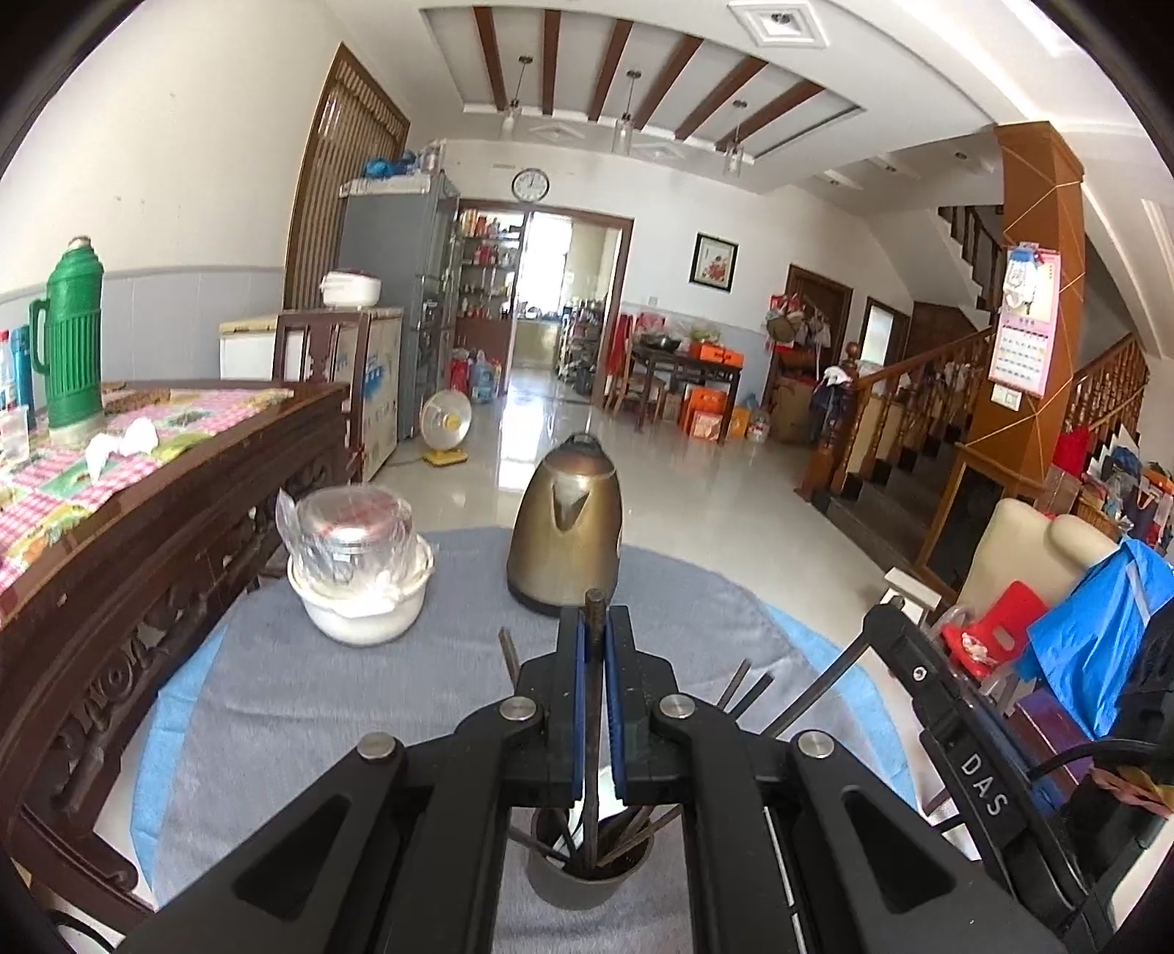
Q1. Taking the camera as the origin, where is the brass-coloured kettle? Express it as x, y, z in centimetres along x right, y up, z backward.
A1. -2.6, -5.5, -55.3

